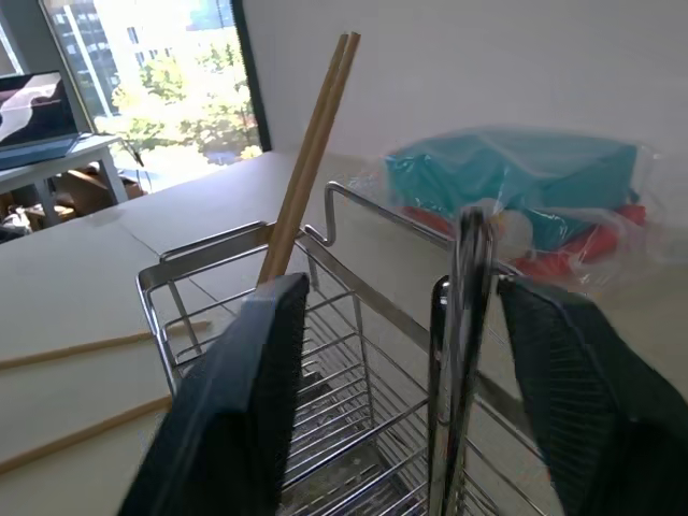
What is the Euclidean distance between the metal spoon at column 463, row 324 and the spot at column 520, row 162? I need it in millimeters. Leave out the unit. -> 377
Estimate the real-world distance between the spot at column 560, row 466 and the spot at column 621, row 346. I need it in millimeters. Leave out the unit. -> 23
Estimate depth: the metal spoon at column 463, row 324. I need it in millimeters. Leave out the unit. -> 87
Can you tell how far the spot at column 560, row 466 is from the camera? I need it in millimeters. Leave out the unit. -> 71
